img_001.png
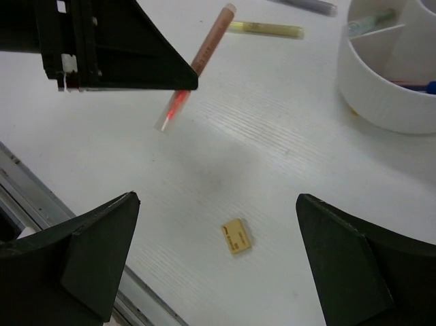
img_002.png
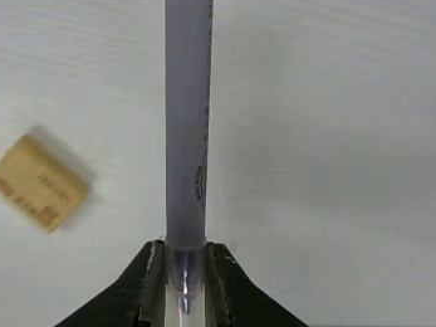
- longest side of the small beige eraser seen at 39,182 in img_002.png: 3.2 cm
